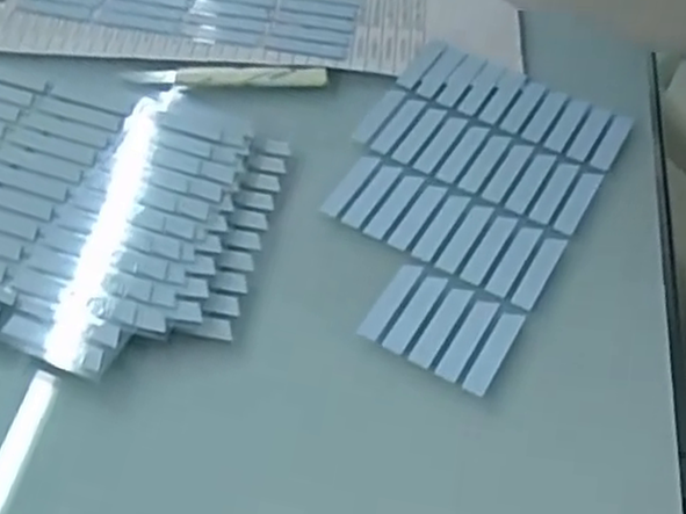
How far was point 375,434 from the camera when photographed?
33.0 cm

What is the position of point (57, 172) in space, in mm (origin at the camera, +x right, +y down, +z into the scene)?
(-126, -37, 378)

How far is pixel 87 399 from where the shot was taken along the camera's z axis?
0.322 metres

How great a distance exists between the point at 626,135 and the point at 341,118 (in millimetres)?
139

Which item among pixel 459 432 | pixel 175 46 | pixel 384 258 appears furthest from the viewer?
pixel 175 46

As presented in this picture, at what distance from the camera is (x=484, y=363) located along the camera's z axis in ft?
1.105

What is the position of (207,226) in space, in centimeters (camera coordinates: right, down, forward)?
(-5.7, -1.3, 36.5)

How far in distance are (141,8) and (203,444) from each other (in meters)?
0.256

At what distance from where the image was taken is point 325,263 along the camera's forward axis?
14.46 inches

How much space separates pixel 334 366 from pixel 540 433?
0.263ft

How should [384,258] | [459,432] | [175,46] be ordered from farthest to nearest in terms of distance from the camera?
[175,46], [384,258], [459,432]

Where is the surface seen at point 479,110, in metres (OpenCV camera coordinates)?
(0.067, -0.072, 0.424)

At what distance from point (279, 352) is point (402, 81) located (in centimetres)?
16.6

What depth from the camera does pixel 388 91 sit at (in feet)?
1.403

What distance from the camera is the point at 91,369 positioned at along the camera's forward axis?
323 mm

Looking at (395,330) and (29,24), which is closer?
(395,330)

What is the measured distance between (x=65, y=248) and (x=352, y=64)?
0.177 metres

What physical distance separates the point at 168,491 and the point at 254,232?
112mm

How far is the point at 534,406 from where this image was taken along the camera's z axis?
1.073 ft

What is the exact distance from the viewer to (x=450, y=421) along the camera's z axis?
0.328 m

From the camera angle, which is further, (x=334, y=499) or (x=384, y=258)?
(x=384, y=258)

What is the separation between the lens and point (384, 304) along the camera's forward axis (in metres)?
0.353

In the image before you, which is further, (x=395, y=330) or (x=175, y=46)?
(x=175, y=46)
